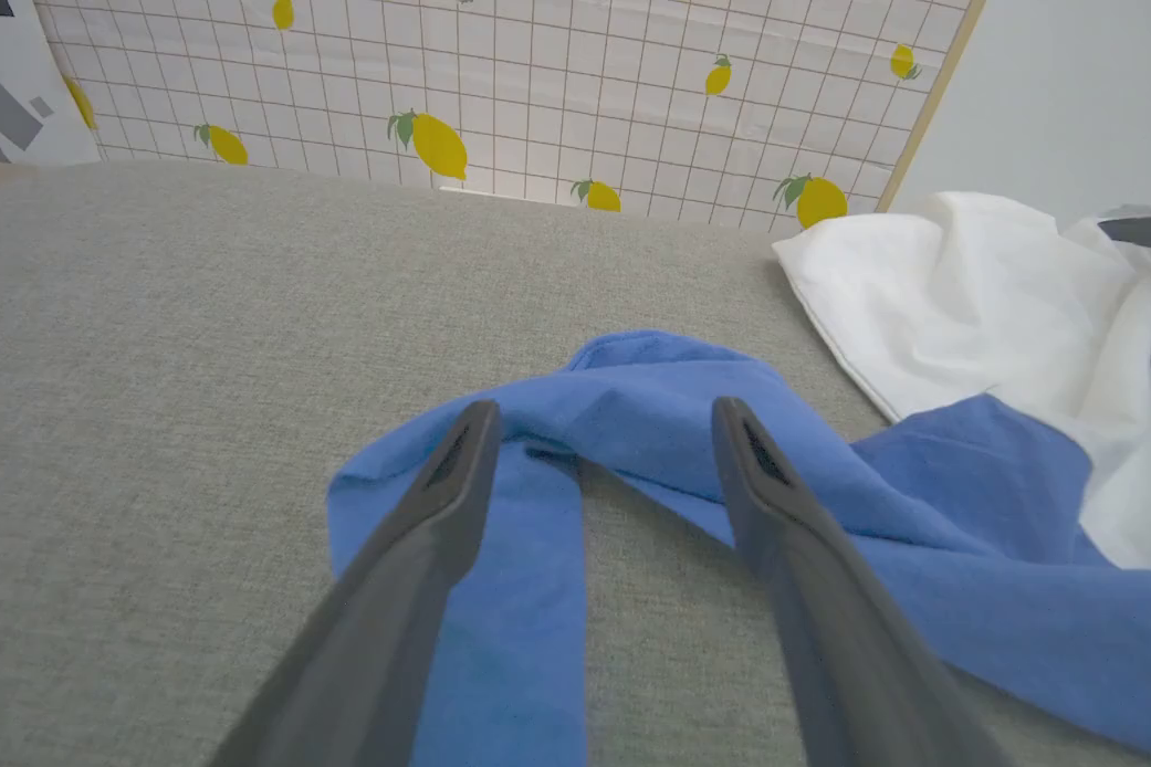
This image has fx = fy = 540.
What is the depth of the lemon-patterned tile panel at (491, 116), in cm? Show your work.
Actual span: about 122.7 cm
Edge pixels: (96, 116), (928, 116)
Span in pixels = 928 - 96 = 832 px
Distance from the camera = focal length * actual span / span in pixels = 540 * 122.7 / 832 = 79.6 cm
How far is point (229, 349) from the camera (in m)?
0.199
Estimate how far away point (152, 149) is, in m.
0.836
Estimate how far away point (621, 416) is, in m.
0.149
